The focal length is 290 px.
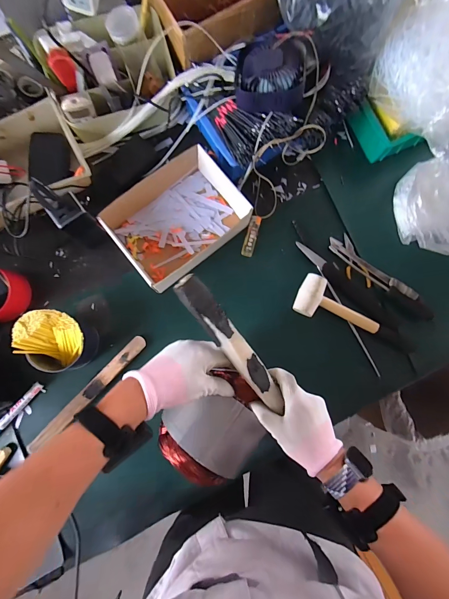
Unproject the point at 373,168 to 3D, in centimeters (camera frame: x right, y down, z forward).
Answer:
(34.8, -30.5, 68.1)

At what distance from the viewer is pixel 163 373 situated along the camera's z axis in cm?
36.0

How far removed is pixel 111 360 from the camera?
0.553 meters

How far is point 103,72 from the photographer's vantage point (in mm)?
544

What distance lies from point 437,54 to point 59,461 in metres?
0.812

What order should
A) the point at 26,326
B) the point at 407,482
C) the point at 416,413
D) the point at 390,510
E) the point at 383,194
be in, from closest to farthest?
the point at 390,510
the point at 26,326
the point at 383,194
the point at 416,413
the point at 407,482

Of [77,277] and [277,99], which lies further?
[77,277]

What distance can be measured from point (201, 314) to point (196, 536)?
34.8cm

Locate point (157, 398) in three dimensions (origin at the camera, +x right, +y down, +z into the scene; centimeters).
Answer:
(-8.1, 11.9, 35.1)

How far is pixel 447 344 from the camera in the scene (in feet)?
2.057

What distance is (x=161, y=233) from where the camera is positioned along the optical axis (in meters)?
0.596

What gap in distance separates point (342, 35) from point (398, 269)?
46.8cm

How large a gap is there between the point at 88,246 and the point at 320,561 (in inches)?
24.89

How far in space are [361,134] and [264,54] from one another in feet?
0.880

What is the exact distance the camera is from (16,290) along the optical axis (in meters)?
0.550

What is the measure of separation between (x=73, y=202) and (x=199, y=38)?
37.1 centimetres

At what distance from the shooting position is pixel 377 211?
0.700 meters

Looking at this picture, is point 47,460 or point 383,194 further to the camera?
point 383,194

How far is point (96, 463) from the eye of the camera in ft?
1.008

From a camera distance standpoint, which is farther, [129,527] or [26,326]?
[129,527]

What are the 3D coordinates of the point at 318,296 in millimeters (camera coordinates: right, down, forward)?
(184, -6, 570)

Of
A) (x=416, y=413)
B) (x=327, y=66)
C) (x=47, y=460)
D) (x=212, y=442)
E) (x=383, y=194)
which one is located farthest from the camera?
(x=416, y=413)

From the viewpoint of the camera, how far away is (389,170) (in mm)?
666
